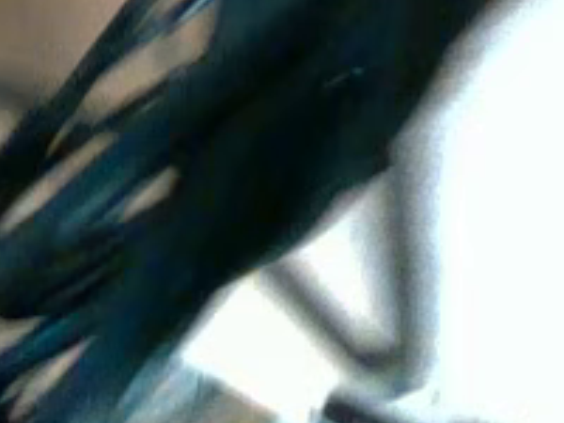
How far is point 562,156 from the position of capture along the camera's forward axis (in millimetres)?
273

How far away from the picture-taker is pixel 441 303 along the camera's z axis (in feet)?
1.252

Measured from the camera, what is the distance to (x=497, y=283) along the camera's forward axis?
340 millimetres

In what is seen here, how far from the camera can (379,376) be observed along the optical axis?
47.5 centimetres

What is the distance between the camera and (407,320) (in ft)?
1.358

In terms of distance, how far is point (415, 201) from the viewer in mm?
355

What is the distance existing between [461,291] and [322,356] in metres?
0.172

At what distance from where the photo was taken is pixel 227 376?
0.697 m

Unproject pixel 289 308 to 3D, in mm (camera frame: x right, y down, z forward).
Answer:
(5, 55, 523)

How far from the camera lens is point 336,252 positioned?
1.432ft

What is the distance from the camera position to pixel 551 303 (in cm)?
31.8

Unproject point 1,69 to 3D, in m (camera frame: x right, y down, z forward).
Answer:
(-0.214, -0.111, 0.732)

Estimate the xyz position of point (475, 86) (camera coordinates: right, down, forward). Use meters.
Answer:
(0.062, -0.040, 0.288)
